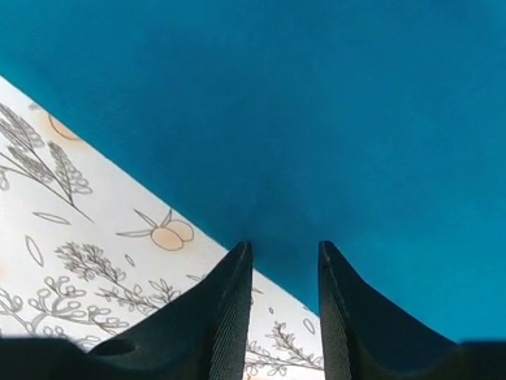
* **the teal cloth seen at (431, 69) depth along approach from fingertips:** 22 mm
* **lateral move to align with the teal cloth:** 37 mm to the right
